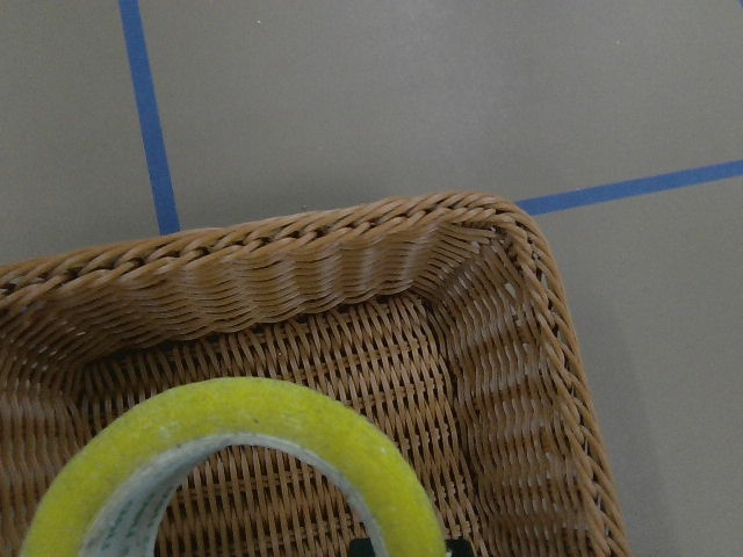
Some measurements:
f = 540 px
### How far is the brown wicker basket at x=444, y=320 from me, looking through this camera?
Depth: 27.9 cm.

